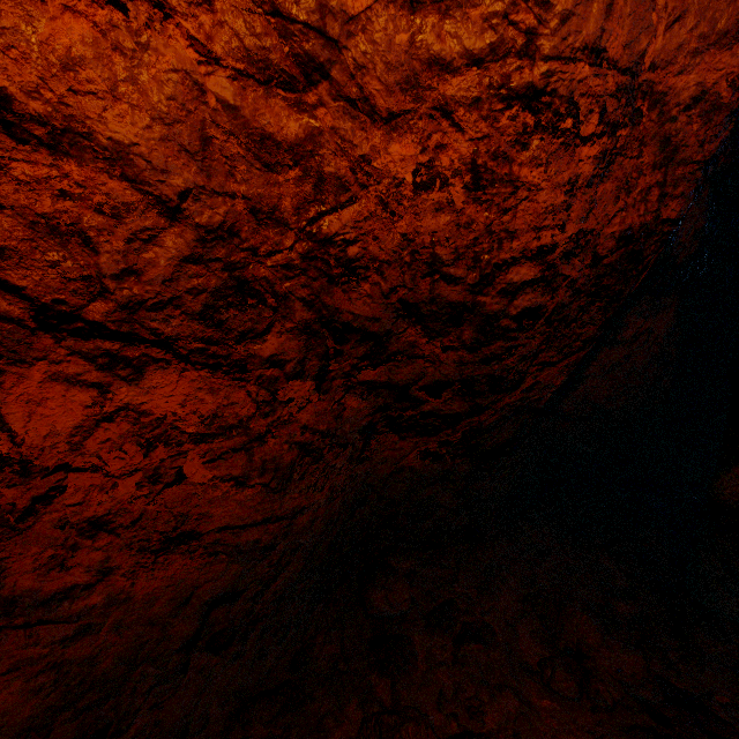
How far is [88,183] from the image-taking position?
38.9 inches

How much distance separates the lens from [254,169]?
1212 mm

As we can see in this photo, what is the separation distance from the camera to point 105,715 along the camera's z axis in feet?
4.18

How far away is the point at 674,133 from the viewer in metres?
1.64

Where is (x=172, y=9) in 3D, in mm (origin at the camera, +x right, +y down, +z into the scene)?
(-517, -945, 971)

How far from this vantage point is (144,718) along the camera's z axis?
1.36 meters

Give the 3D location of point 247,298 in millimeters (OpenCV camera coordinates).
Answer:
(-444, -259, 1348)

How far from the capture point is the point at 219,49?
3.50 feet

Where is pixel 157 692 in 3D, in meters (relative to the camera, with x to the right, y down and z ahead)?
(-0.80, 1.21, 1.39)

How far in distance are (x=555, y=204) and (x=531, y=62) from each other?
0.50 metres

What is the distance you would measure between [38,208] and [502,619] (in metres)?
2.50

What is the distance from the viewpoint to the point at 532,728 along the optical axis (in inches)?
57.7

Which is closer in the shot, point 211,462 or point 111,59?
point 111,59

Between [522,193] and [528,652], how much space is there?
2080 mm

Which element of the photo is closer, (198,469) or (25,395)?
(25,395)

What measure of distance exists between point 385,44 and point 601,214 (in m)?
1.17

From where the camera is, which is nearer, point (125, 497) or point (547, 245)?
point (125, 497)

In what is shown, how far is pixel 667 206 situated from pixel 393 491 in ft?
6.66

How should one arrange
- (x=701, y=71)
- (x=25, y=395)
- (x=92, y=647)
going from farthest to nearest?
(x=701, y=71), (x=92, y=647), (x=25, y=395)

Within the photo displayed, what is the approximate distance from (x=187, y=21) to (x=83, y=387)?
3.55 ft

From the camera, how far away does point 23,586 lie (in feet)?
3.63

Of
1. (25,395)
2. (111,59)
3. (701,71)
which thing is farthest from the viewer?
(701,71)

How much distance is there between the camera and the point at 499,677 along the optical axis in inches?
65.2
